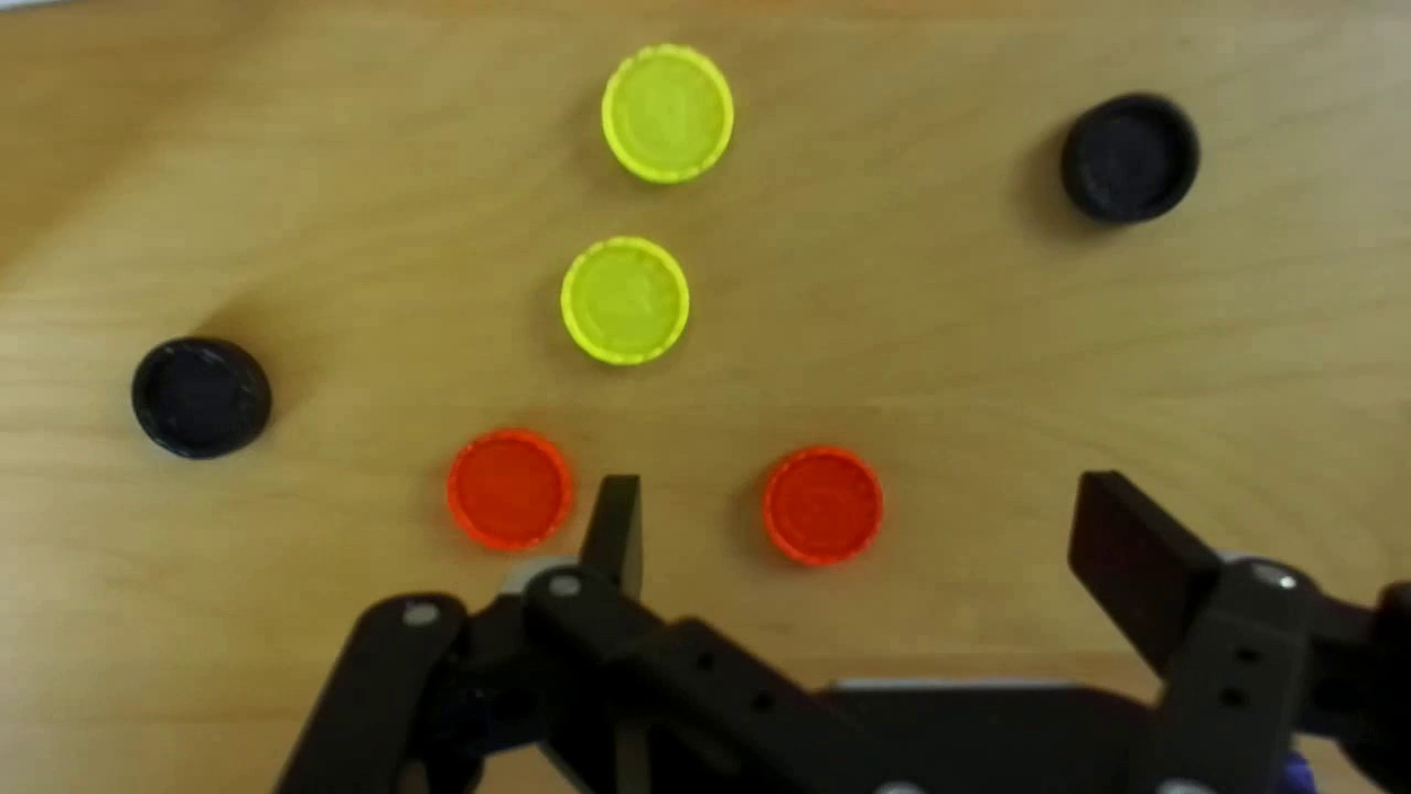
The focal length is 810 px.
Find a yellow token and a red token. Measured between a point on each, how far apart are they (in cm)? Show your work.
Yellow token: pixel (668, 106), depth ≈ 20.2 cm
Red token: pixel (820, 492), depth ≈ 21.4 cm
Gap across the image ≈ 10.6 cm
Depth gap = 21.4 - 20.2 = 1.2 cm
Straight-line distance = √(gap across the image² + depth gap²) = √(10.6² + 1.2²) = 10.7 cm
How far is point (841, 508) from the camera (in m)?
0.215
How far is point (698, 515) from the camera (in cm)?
21.9
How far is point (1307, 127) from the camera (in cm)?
20.8
